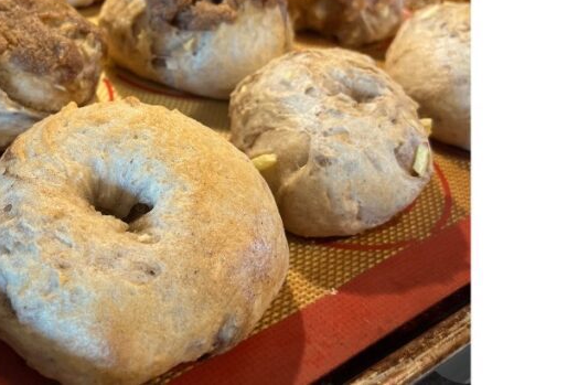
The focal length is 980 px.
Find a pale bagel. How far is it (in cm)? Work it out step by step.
Pixel: (331, 141)
Edge pixels: (256, 73), (407, 204)
Size in the image = √((407 - 256)² + (204 - 73)²) = 200 px
Real size ≈ 8.3 cm
Distance = focal length · real size / size in the image = 980 · 8.3 / 200 = 40.7 cm
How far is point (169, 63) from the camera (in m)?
0.49
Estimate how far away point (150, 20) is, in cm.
48.4
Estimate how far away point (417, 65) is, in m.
0.48
